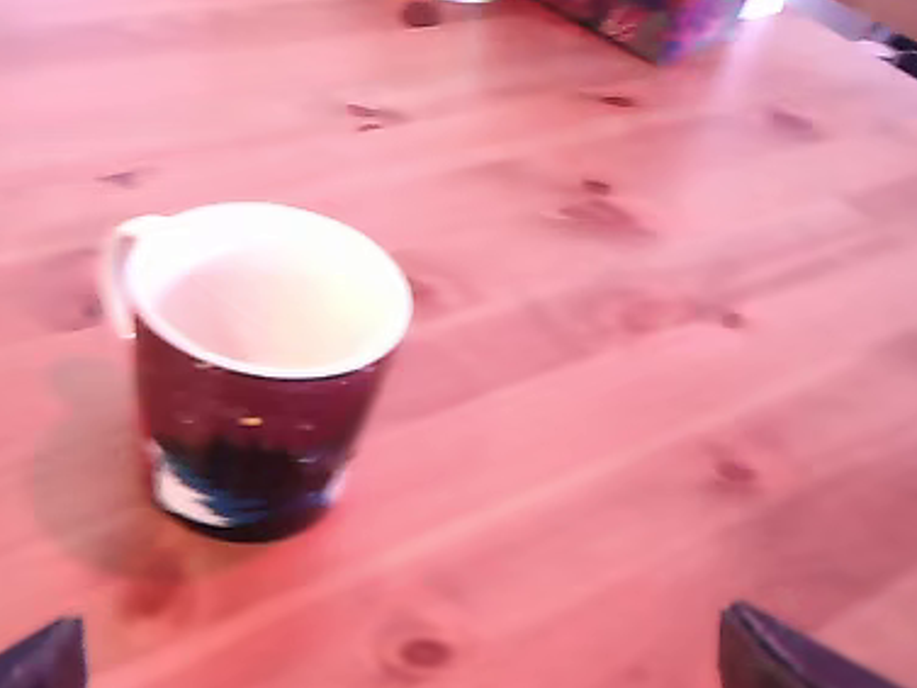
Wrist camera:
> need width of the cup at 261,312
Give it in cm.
7.1 cm
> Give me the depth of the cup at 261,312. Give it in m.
0.362 m
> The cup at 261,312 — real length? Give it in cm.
10.6 cm
